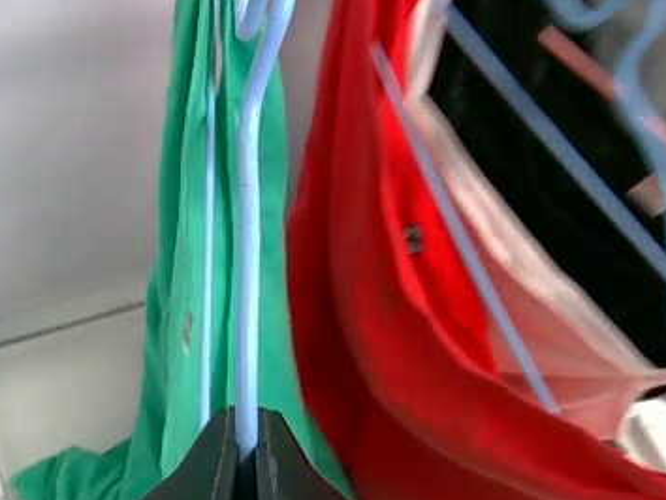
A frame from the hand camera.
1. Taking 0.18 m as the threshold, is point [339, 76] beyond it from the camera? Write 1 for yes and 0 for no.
1
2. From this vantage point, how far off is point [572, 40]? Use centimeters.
About 39.8 cm from the camera.
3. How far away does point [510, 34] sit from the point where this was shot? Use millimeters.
About 402 mm.
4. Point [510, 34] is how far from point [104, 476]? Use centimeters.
Estimated: 37.3 cm.
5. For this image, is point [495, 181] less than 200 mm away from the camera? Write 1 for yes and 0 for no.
0
